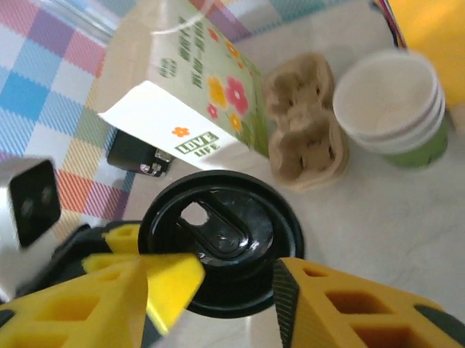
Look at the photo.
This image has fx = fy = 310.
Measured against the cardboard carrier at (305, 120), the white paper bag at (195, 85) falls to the left in the image.
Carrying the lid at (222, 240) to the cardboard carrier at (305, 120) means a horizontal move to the right in the frame.
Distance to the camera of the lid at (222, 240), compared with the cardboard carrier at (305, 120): closer.
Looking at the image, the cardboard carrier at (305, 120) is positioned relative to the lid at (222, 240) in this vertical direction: up.
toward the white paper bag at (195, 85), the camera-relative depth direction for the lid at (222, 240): farther
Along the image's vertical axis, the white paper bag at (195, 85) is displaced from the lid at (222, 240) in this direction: up.
